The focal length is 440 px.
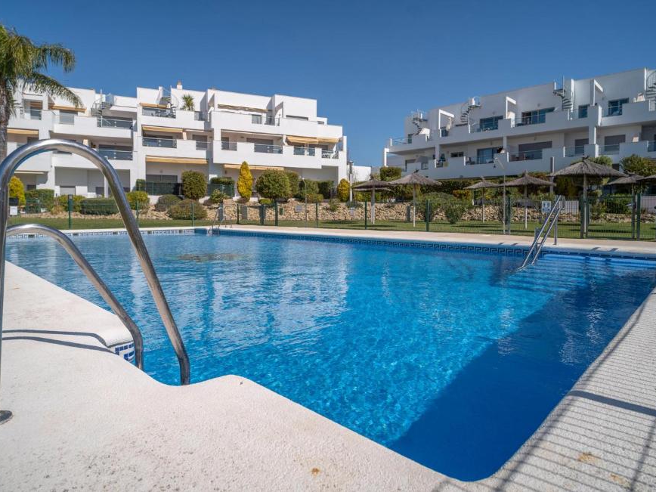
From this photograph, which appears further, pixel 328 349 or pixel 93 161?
pixel 328 349

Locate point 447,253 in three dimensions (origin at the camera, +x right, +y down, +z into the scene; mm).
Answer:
(3561, 222, 13193)

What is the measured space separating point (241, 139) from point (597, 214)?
30.7m

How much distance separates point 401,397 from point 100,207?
27962 millimetres

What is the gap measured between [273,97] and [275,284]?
4079 centimetres

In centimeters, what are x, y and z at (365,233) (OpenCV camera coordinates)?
(142, -47, 1687)

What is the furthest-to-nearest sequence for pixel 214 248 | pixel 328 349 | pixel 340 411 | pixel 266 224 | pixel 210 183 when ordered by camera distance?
1. pixel 210 183
2. pixel 266 224
3. pixel 214 248
4. pixel 328 349
5. pixel 340 411

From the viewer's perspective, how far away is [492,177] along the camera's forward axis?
3738cm

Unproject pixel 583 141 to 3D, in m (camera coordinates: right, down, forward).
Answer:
(20.16, -8.24, 35.20)

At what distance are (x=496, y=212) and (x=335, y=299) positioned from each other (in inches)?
865

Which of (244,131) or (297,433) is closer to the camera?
(297,433)

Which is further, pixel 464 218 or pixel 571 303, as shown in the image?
pixel 464 218

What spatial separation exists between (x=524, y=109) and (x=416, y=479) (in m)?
42.7

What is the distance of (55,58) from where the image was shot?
777 inches

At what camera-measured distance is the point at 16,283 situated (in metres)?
5.50

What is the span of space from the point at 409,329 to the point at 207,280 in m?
4.79

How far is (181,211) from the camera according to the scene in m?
28.1

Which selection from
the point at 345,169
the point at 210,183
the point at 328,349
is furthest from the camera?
the point at 345,169

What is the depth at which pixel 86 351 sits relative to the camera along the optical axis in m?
2.76

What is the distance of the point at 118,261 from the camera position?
11304 mm

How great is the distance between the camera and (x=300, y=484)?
1424 millimetres

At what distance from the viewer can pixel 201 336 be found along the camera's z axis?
17.4 feet

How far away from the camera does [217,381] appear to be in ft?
7.64
